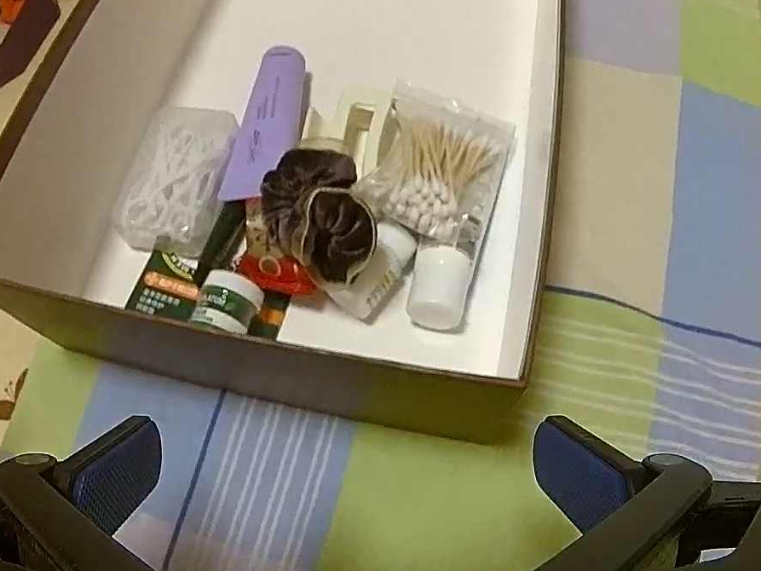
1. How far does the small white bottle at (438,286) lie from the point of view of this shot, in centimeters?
~30.6 centimeters
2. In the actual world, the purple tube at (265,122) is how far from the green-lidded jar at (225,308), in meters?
~0.112 meters
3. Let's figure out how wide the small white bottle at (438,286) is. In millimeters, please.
~29 millimeters
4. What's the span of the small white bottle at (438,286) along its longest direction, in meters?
~0.043 meters
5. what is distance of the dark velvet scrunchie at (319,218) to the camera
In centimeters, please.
~28.2 centimeters
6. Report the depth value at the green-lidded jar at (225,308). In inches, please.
~12.3 inches
